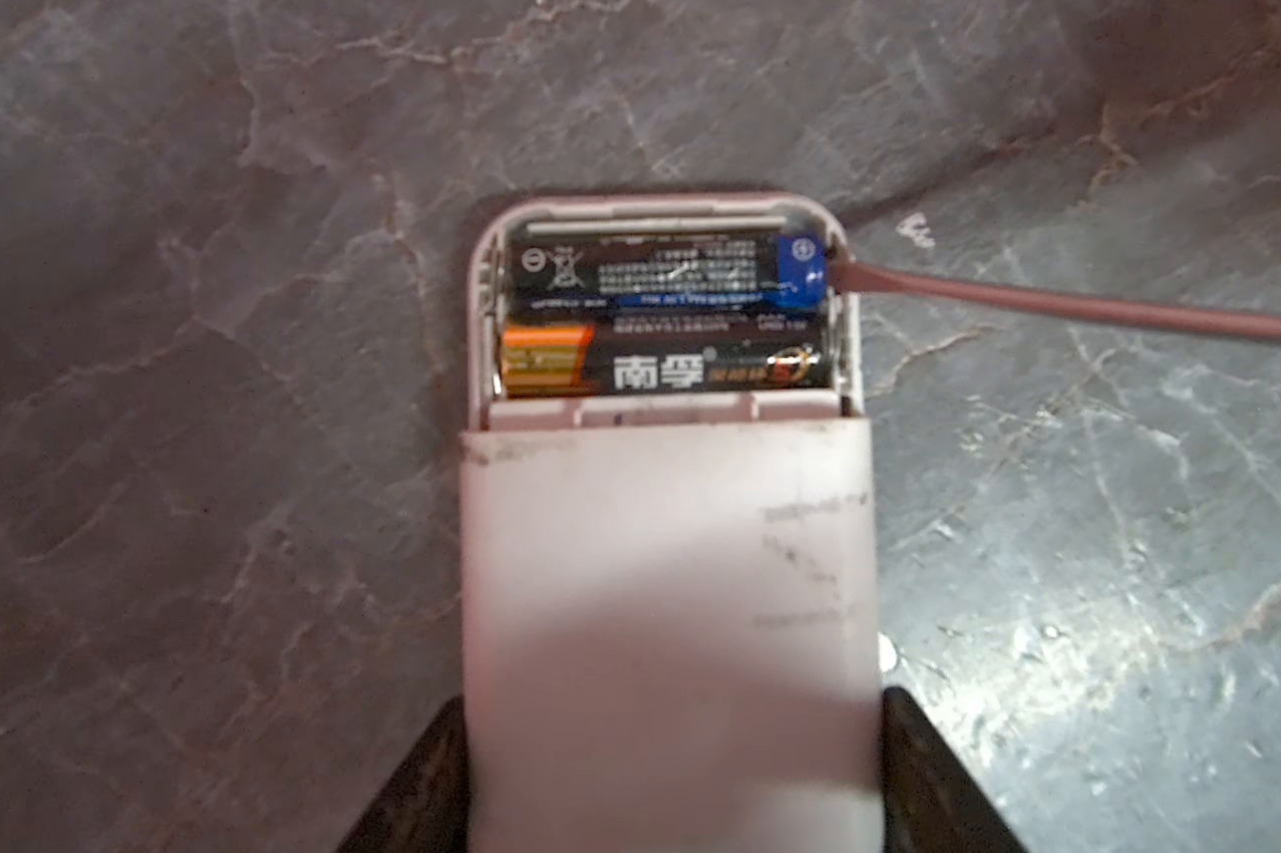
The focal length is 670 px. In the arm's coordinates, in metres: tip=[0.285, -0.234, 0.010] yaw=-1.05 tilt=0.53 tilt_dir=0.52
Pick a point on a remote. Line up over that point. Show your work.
Remote: at (667, 603)
Going straight down, the gripper lands at: (667, 737)
Gap right in the picture ≈ 0.000 m
Gap up in the picture ≈ 0.021 m
Picture right, in the arm's axes = (cos(yaw), sin(yaw)) = (cos(-1.05), sin(-1.05)) = (0.498, -0.867)
Picture up, in the arm's axes = (-sin(yaw), cos(yaw)) = (0.867, 0.498)
Move = gap right × picture right + gap up × picture up = 0.000 × (0.498, -0.867) + 0.021 × (0.867, 0.498) = (0.018, 0.010) m
Target = tip + move = (0.285, -0.234) + (0.018, 0.010) = (0.303, -0.224) m
Distance to move = √(0.018² + 0.010²) = 0.021 m
Lined up to begin with (within 0.02 m)? 0.021 ≥ 0.02, so no
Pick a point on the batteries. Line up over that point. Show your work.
Batteries: at (657, 319)
Going straight down, the gripper lands at: (667, 737)
Gap right in the picture ≈ -0.001 m
Gap up in the picture ≈ 0.055 m
Picture right, in the arm's axes = (cos(yaw), sin(yaw)) = (cos(-1.05), sin(-1.05)) = (0.498, -0.867)
Picture up, in the arm's axes = (-sin(yaw), cos(yaw)) = (0.867, 0.498)
Move = gap right × picture right + gap up × picture up = -0.001 × (0.498, -0.867) + 0.055 × (0.867, 0.498) = (0.047, 0.028) m
Target = tip + move = (0.285, -0.234) + (0.047, 0.028) = (0.332, -0.206) m
Distance to move = √(0.047² + 0.028²) = 0.055 m
Lined up to begin with (within 0.02 m)? 0.055 ≥ 0.02, so no
